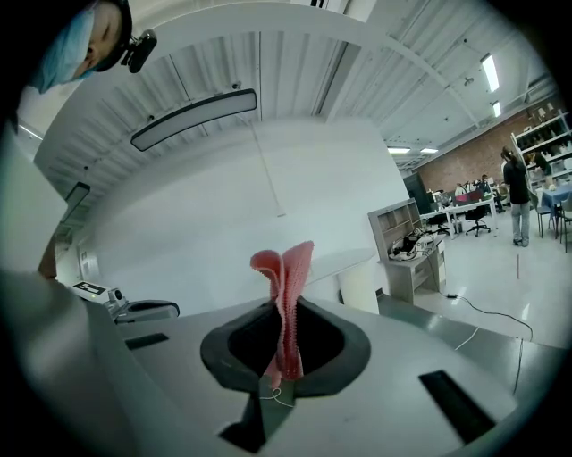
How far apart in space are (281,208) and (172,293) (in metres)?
1.529

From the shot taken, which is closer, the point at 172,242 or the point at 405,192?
the point at 172,242

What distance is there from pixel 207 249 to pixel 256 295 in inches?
26.57

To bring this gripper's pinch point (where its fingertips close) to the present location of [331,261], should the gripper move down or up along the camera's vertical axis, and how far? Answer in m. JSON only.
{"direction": "down", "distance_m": 0.225}

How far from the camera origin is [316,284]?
135.5cm

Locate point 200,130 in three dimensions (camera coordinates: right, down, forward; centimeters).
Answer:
(-108.8, -123.5, 127.1)

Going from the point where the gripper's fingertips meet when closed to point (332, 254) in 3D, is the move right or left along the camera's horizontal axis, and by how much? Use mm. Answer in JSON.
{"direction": "right", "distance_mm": 466}

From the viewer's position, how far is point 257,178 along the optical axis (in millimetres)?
1384

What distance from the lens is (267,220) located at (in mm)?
1348

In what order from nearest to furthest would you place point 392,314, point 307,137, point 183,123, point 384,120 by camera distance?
point 183,123 → point 392,314 → point 307,137 → point 384,120

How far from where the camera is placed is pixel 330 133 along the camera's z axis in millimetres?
1594

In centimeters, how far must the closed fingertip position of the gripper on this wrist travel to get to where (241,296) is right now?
136.0

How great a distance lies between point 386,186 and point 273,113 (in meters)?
1.836

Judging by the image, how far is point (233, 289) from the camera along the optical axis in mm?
1224

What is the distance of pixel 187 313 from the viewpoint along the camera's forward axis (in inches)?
43.94

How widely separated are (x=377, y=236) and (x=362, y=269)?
2.509 feet

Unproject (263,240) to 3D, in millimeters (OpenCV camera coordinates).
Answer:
(-250, 107, 1320)

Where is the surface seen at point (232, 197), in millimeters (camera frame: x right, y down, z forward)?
(-579, -337, 1325)

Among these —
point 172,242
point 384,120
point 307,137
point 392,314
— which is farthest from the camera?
point 384,120

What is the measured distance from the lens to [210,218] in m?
1.270

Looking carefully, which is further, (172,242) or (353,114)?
(353,114)

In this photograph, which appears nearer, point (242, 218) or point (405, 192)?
point (242, 218)

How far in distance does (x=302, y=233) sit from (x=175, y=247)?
1370 mm

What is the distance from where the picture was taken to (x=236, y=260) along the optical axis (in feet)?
4.141

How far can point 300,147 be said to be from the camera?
149.9 cm

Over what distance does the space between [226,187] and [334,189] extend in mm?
1213

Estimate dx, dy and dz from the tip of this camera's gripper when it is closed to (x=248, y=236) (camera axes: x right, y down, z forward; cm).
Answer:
(-39.4, 1.8, 119.7)
